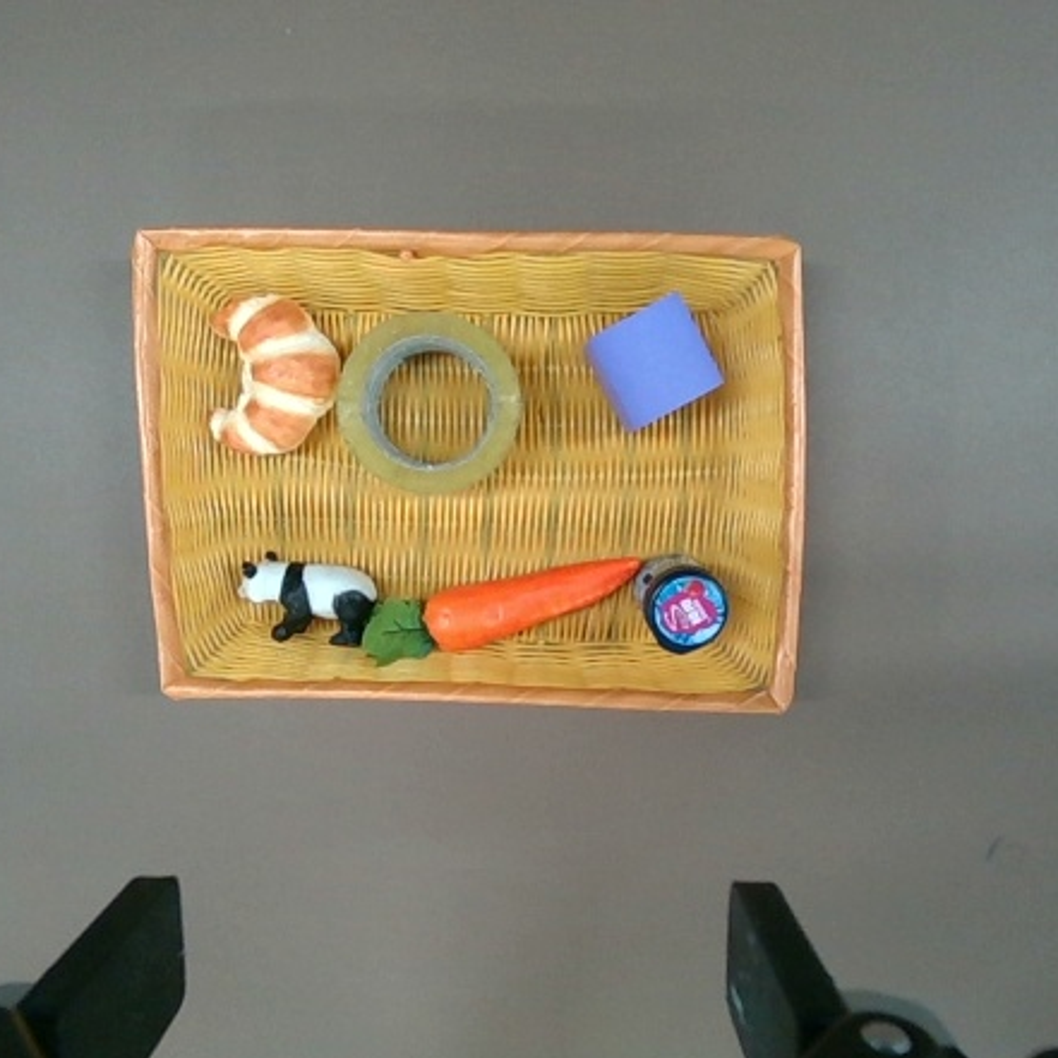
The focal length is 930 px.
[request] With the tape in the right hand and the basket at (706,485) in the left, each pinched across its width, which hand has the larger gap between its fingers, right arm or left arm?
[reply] Left arm
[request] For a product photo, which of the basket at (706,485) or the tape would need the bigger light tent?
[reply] The basket
